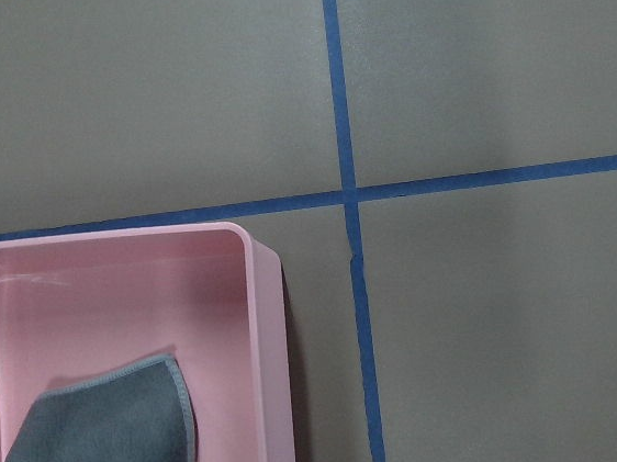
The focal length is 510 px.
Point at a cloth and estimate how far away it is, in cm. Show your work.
Location: (104, 440)
Opposite edges: (22, 426), (194, 426)
Size in pixels = 194 - 22 = 172 px
True size: about 11.7 cm
Depth = focal length * true size / size in pixels = 510 * 11.7 / 172 = 34.7 cm
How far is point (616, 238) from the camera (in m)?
0.348
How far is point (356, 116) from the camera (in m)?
0.372
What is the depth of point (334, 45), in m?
0.378
